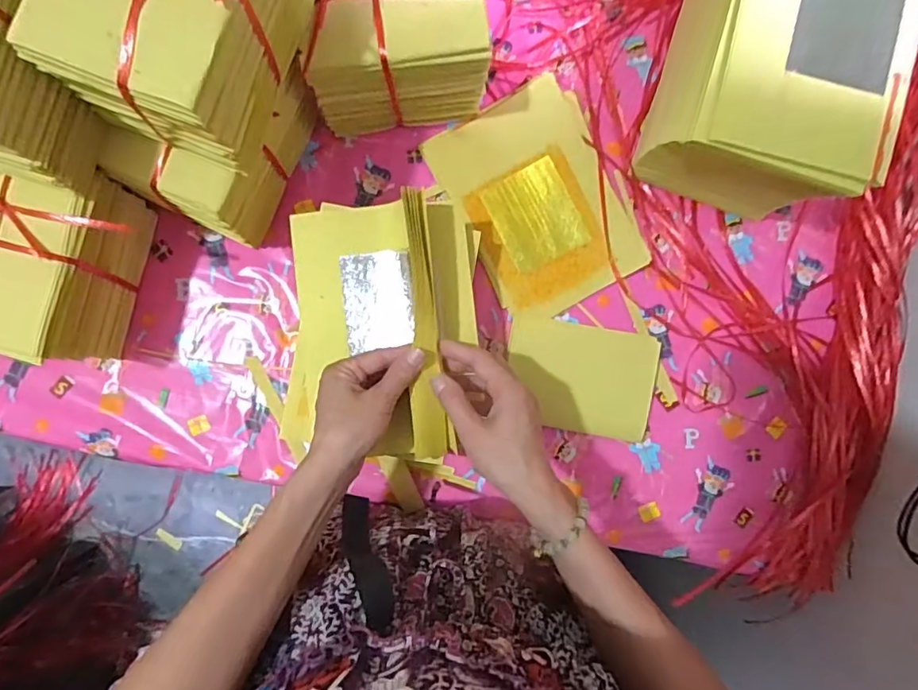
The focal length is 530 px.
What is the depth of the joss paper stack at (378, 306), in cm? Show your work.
Edges: (408, 188), (408, 458)
Actual span ≈ 23.8 cm
Apparent span = 458 - 188 = 270 px
Distance = focal length × actual span / apparent span = 530 × 23.8 / 270 = 46.7 cm
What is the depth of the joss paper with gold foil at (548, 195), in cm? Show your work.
Edges: (489, 107), (591, 294)
Actual span ≈ 23.3 cm
Apparent span = √((591 - 489)² + (294 - 107)²) = 213 px
Distance = focal length × actual span / apparent span = 530 × 23.3 / 213 = 58.0 cm
